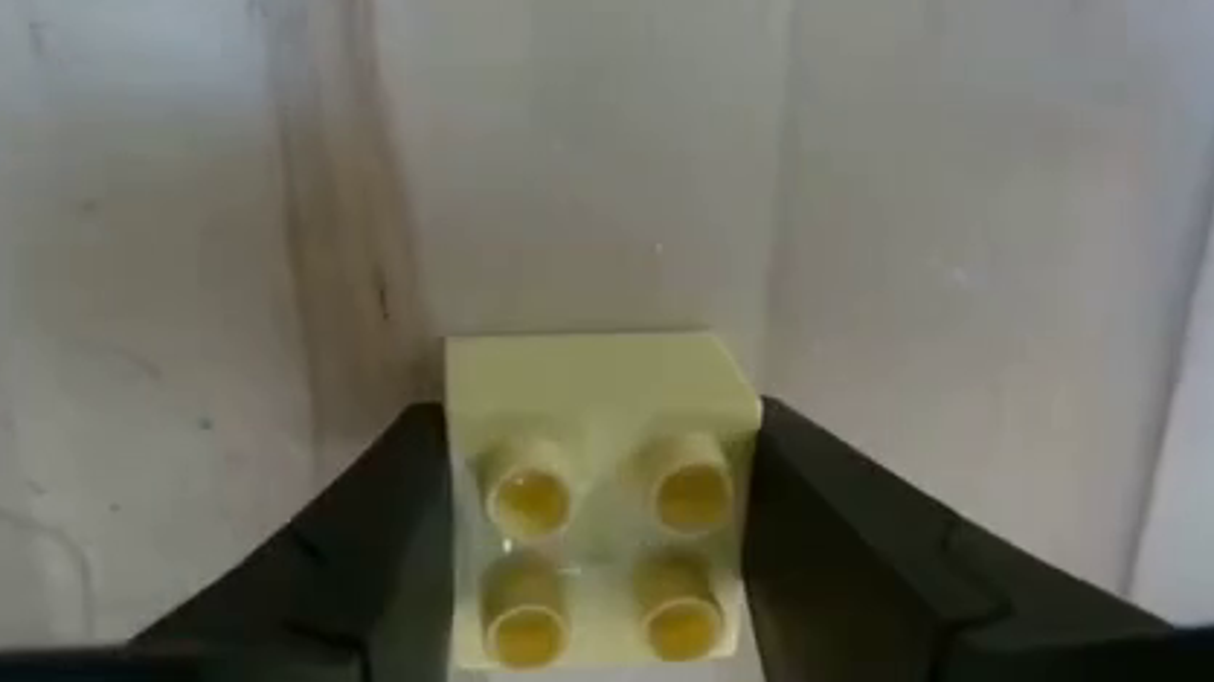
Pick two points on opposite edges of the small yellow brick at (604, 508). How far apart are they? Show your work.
Real size ≈ 3.6 cm
Edges: (601, 336), (607, 664)
Size in pixels = √((607 - 601)² + (664 - 336)²) = 328 px
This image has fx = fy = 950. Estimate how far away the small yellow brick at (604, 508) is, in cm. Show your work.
Distance from the camera = focal length · real size / size in pixels = 950 · 3.6 / 328 = 10.4 cm
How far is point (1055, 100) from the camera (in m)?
0.114
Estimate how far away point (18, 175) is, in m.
0.107
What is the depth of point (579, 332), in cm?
12.0
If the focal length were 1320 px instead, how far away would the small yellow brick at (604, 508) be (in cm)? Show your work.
Distance from the camera = focal length · real size / size in pixels = 1320 · 3.6 / 328 = 14.5 cm
